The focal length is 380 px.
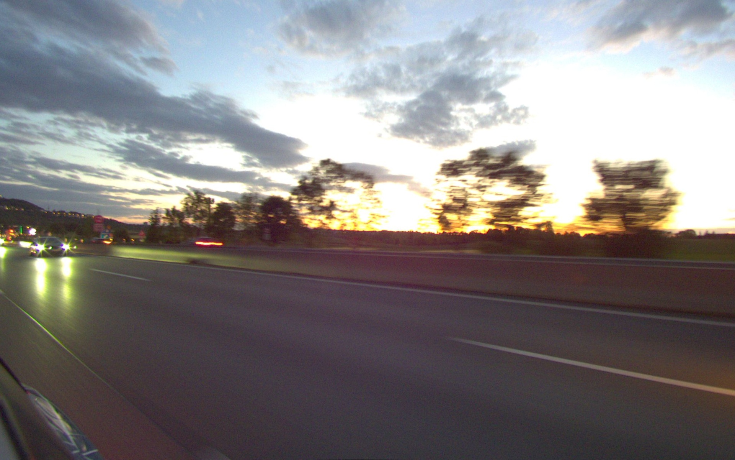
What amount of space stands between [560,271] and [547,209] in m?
24.1

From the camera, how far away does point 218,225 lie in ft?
204

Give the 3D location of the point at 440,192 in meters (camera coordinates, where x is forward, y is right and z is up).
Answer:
(38.61, 7.92, 3.54)

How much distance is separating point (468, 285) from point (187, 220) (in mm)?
72638

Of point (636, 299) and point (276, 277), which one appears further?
point (276, 277)

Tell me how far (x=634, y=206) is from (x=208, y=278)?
26.6 metres

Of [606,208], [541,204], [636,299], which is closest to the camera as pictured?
[636,299]

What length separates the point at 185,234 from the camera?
7095 centimetres

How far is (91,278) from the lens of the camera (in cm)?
1347

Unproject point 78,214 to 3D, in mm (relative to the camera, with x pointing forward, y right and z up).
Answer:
(35643, -26429, 1303)

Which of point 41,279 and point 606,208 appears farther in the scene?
point 606,208

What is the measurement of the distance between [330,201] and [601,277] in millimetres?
40966

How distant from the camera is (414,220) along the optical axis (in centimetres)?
3904

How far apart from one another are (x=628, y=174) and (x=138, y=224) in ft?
271

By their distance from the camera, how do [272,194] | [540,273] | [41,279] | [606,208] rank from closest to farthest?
[540,273], [41,279], [606,208], [272,194]

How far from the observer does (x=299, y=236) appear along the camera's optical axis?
163ft

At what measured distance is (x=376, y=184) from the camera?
137 ft

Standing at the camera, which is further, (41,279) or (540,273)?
(41,279)

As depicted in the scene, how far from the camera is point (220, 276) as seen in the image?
14.0 metres

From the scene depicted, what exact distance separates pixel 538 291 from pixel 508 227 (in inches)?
948

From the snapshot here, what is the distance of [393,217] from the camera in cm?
4349

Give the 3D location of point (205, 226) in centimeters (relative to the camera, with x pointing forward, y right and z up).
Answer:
(6361, -2605, 38)

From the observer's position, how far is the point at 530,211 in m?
30.6
